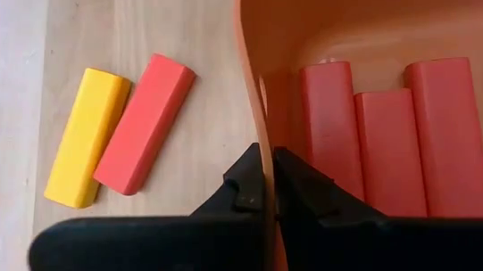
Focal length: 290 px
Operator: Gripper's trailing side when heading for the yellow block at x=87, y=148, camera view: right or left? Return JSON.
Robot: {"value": "right"}
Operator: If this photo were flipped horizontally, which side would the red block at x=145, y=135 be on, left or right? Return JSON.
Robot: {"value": "right"}
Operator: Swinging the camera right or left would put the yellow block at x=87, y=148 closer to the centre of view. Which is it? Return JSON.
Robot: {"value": "left"}
